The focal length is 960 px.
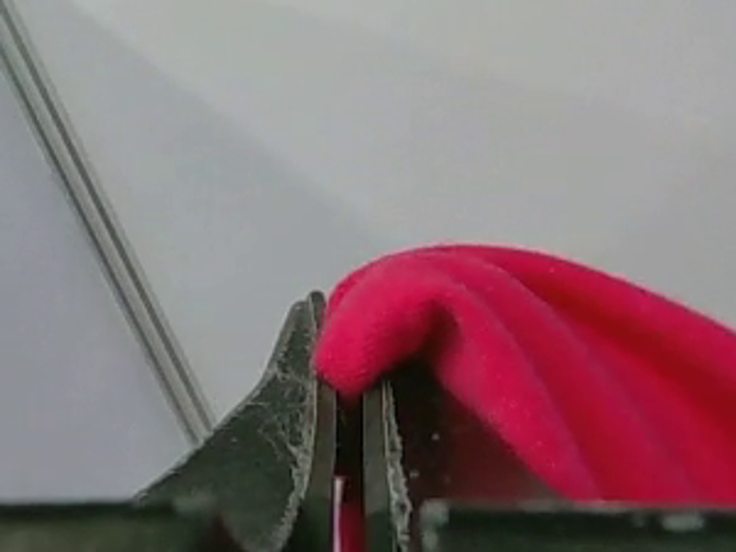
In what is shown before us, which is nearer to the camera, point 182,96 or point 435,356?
point 435,356

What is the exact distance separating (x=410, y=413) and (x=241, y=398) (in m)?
1.013

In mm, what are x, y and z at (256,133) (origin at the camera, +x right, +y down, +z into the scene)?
(-106, -136, 904)

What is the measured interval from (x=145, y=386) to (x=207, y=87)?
37.8cm

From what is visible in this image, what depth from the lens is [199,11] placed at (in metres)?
0.865

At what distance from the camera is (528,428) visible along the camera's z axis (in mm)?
101

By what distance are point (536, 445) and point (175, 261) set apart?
3.173 feet

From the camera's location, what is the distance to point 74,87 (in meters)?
0.989

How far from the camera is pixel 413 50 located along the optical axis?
779 millimetres

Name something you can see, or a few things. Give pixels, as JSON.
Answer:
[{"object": "crimson red t-shirt", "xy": [617, 369]}]

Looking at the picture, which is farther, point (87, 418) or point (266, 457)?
point (87, 418)

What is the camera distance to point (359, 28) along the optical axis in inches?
31.29

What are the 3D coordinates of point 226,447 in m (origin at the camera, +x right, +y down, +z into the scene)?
(-0.013, 0.016, 0.092)

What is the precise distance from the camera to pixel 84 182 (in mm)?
1041

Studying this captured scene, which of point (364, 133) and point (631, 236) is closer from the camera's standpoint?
point (631, 236)

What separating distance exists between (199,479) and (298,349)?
4.0 cm

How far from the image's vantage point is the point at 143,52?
3.026 ft

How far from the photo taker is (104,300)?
3.522 ft
